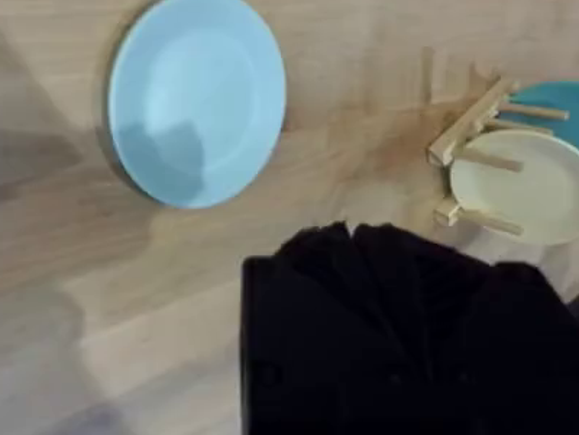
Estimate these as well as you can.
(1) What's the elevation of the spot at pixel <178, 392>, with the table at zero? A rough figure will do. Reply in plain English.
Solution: The spot at pixel <178, 392> is 0 mm above the table.
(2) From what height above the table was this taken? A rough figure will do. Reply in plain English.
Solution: The camera is 239 mm above the table.
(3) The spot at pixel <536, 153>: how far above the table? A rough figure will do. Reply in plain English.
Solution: The spot at pixel <536, 153> is 76 mm above the table.
